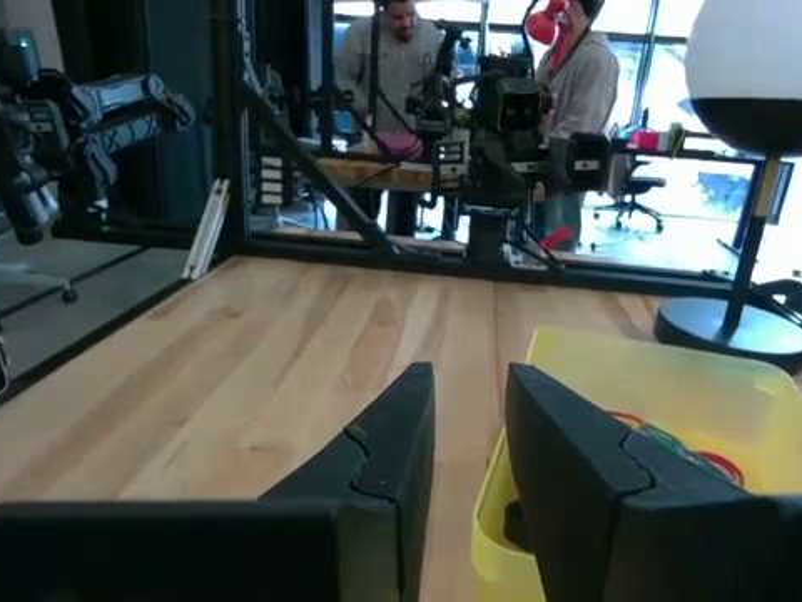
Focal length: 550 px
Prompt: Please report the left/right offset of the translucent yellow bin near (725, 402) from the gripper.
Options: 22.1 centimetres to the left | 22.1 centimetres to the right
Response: 22.1 centimetres to the right

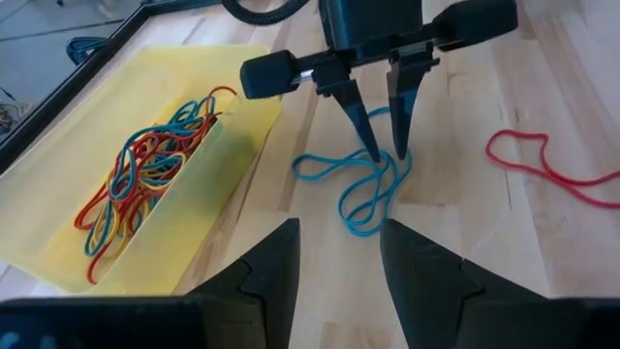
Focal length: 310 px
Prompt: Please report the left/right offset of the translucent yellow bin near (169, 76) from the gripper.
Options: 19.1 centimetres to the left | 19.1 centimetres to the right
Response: 19.1 centimetres to the left

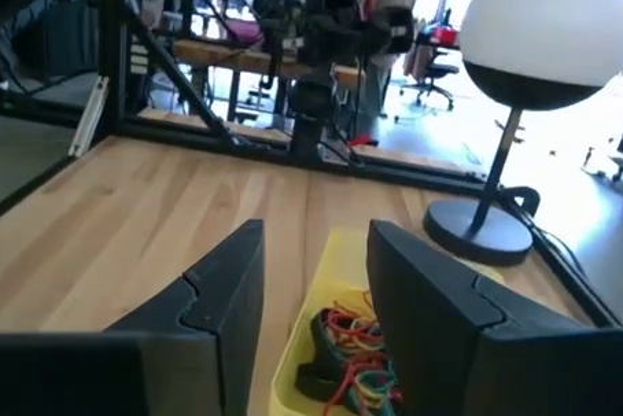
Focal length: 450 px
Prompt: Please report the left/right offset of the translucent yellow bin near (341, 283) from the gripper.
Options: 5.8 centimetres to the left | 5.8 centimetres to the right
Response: 5.8 centimetres to the right

